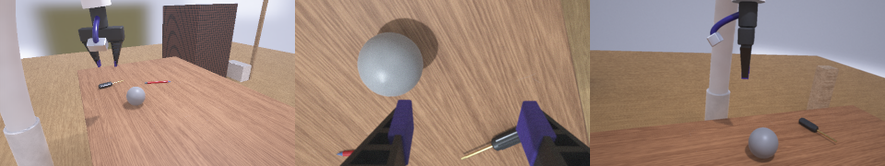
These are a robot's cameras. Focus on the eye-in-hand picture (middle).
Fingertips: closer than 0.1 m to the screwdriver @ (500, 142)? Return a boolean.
false
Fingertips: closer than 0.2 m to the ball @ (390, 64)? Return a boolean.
true
